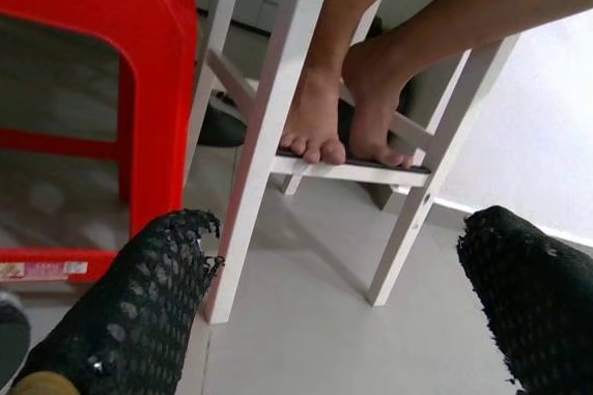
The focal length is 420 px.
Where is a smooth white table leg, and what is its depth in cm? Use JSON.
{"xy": [484, 63], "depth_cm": 62.4}
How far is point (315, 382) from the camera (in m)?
0.62
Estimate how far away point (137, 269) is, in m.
0.07
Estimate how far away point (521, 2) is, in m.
0.51
